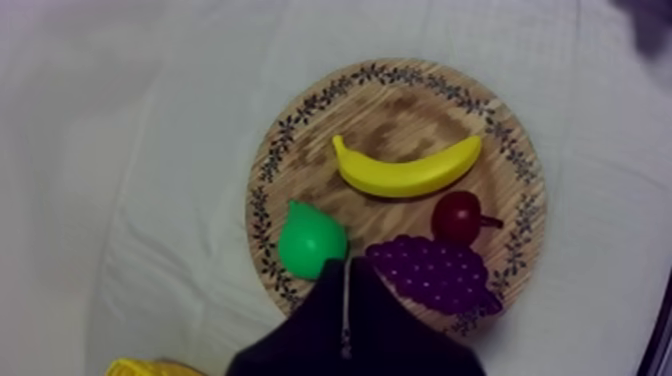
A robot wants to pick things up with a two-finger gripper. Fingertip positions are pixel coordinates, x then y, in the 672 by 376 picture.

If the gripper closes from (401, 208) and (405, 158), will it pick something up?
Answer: Yes

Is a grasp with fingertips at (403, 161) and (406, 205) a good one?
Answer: Yes

